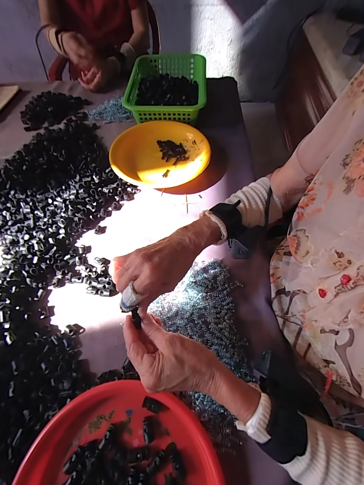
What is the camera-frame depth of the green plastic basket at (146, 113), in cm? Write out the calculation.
Edges: (122, 98), (206, 98)
Actual size across the view ≈ 26.1 cm
Size in pixels = 206 - 122 = 84 px
Focal length ≈ 200 px
Distance = focal length · actual size / size in pixels = 200 · 26.1 / 84 = 62.1 cm
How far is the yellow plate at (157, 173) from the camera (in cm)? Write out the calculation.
Edges: (109, 154), (211, 154)
Actual size across the view ≈ 26.6 cm
Size in pixels = 211 - 109 = 102 px
Distance = focal length · actual size / size in pixels = 200 · 26.6 / 102 = 52.2 cm
